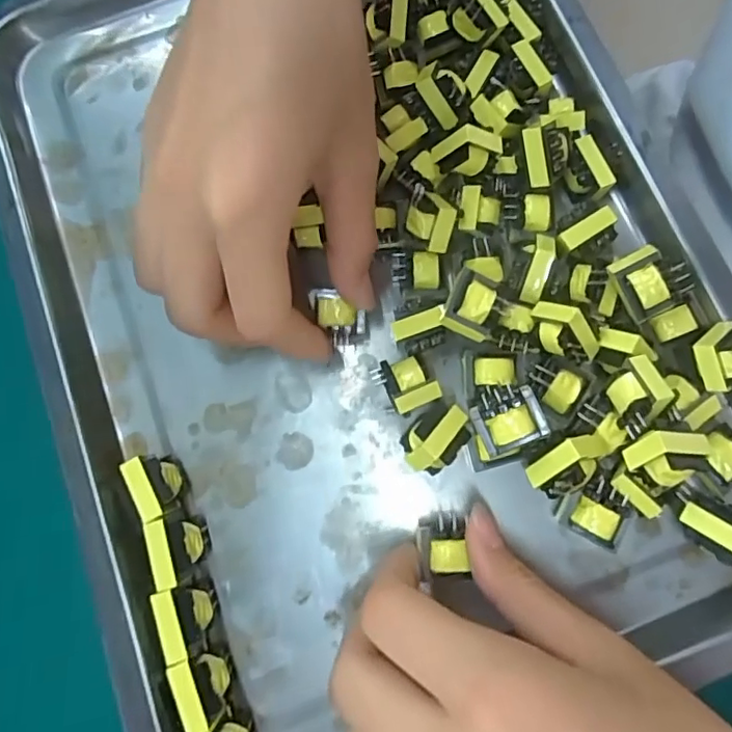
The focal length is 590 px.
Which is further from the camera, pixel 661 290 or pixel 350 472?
pixel 350 472

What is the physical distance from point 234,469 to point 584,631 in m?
0.15

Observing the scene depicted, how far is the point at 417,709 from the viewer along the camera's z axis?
0.620ft

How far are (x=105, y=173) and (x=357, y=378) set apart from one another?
0.514 ft

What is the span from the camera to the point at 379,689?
19.9cm

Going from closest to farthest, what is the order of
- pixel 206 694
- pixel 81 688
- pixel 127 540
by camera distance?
1. pixel 206 694
2. pixel 127 540
3. pixel 81 688

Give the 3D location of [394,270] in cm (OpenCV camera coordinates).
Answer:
(1.3, -4.5, 26.4)

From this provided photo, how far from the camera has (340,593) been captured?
258mm

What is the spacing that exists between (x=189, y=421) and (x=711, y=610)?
224 millimetres

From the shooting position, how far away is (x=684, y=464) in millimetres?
210

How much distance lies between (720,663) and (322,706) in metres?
0.15

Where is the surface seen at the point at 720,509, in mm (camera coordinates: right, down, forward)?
(132, 51, 225)

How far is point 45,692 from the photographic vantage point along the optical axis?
0.41 meters

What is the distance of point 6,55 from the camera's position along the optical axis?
273 mm

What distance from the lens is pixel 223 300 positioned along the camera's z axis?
0.21 m

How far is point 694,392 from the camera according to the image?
0.751 feet

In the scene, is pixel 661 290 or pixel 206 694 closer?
pixel 661 290

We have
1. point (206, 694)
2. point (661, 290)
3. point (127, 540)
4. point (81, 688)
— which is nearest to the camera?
point (661, 290)

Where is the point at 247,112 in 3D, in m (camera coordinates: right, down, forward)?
(-0.035, -0.074, 0.165)

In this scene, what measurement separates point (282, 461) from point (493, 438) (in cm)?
9.3

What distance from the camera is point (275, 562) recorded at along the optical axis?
0.26m

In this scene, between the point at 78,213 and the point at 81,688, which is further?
the point at 81,688

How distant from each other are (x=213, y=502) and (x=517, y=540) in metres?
0.13
